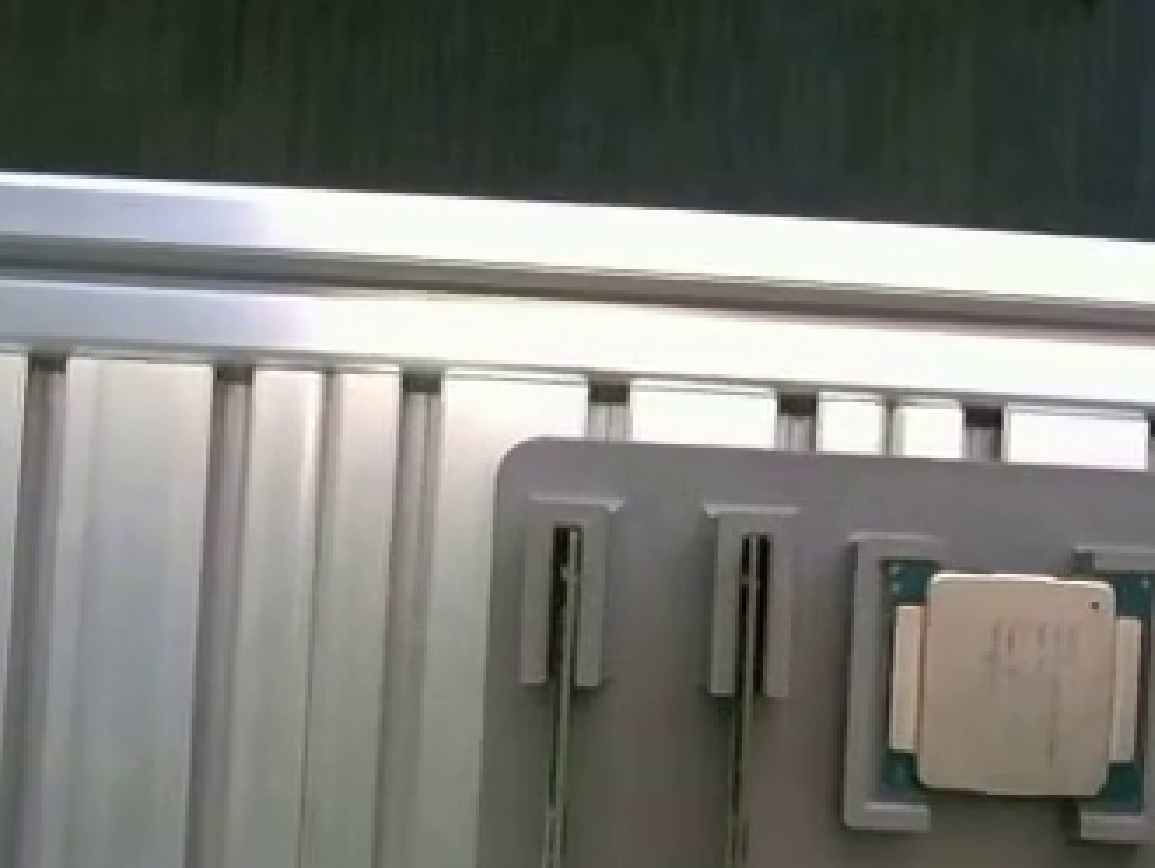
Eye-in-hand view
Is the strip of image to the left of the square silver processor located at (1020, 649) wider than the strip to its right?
yes
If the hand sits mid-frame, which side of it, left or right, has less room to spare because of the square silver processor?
right
